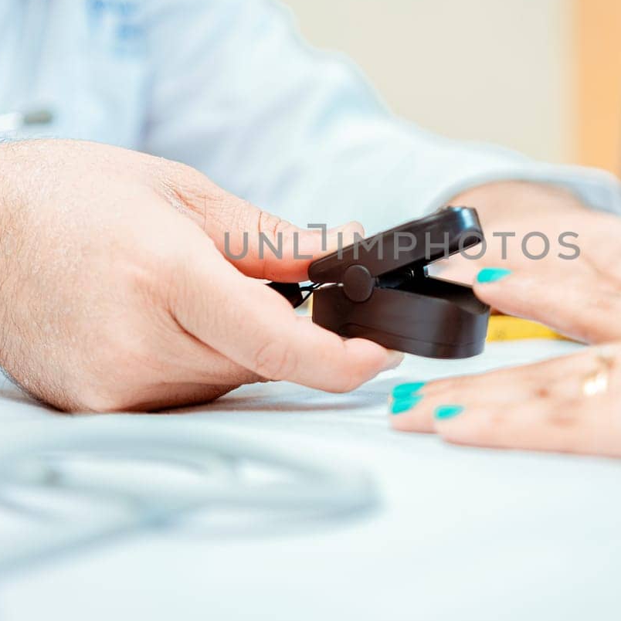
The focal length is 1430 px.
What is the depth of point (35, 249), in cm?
44.9
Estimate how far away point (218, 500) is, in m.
0.340
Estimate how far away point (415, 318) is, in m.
0.464
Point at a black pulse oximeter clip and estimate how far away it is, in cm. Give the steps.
Location: (402, 290)
Opposite edges: (276, 290), (471, 290)
Span in pixels = 471 - 276 = 195 px
Real span ~ 6.4 cm
Depth = focal length * real span / span in pixels = 1430 * 6.4 / 195 = 46.9 cm
